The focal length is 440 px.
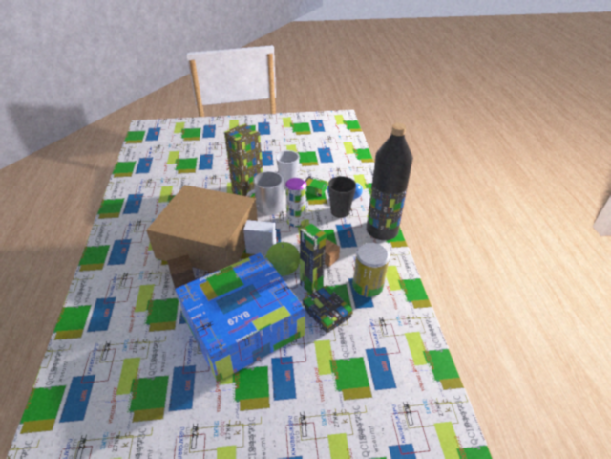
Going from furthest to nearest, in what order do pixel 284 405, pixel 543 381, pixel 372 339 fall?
pixel 543 381 > pixel 372 339 > pixel 284 405

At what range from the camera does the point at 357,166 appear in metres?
1.408

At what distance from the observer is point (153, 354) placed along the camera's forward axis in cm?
90.5

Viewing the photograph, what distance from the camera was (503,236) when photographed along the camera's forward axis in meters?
2.401

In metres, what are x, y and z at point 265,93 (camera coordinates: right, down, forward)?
(-0.208, -0.714, 2.305)

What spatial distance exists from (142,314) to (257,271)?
0.279 meters

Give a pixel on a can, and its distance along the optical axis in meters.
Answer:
[370, 269], 0.949 meters

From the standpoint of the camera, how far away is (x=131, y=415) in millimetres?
810

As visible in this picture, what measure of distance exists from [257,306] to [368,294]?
0.274 metres

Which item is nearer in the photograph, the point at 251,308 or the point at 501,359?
the point at 251,308

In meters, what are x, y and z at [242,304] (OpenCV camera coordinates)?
(-0.127, 0.150, 0.880)

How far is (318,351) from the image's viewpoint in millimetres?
911

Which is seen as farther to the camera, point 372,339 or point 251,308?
point 372,339

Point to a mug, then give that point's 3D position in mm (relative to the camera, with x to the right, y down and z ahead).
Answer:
(268,196), at (-99, -89, 1187)

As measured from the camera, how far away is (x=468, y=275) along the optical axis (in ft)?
7.182

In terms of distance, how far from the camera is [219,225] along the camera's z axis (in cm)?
105.2

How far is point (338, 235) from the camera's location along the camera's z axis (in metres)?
1.170

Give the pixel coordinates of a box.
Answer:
(311,258)

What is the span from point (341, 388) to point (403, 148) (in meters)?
0.533

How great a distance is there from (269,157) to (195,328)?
0.742 metres
